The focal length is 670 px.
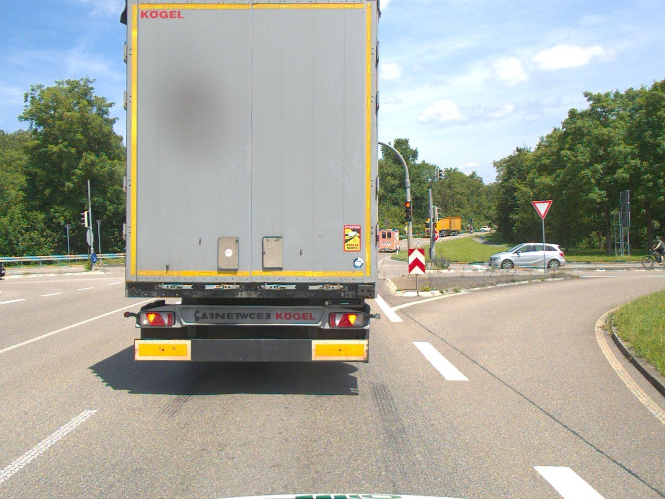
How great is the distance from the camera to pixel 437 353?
9581 millimetres

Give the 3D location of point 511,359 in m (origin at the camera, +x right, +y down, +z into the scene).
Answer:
(2.44, 1.43, 9.29)

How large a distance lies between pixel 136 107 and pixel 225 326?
2.38 metres

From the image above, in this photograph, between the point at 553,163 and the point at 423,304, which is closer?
the point at 423,304

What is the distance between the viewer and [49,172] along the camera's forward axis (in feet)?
180

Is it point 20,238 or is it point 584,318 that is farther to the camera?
point 20,238

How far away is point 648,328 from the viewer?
34.0ft

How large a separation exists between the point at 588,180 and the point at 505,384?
46.9 meters

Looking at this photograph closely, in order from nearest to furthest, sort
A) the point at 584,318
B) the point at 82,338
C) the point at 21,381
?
the point at 21,381
the point at 82,338
the point at 584,318

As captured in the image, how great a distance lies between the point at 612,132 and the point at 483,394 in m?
49.3

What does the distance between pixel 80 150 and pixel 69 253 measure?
35.8ft

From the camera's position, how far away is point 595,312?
608 inches

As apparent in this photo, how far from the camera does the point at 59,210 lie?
53.9 metres

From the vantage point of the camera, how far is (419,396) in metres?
6.87

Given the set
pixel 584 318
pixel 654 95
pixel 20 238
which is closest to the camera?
pixel 584 318

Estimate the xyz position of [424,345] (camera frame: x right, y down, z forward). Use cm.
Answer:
(142, 140, 1036)

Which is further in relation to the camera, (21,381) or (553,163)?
(553,163)

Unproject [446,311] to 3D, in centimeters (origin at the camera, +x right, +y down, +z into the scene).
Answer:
(268, 139, 1591)

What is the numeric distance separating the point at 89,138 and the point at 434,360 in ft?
171

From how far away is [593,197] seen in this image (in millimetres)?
50736

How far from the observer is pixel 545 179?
177 feet

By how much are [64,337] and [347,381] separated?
6.30 metres

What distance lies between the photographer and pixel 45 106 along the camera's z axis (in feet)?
173
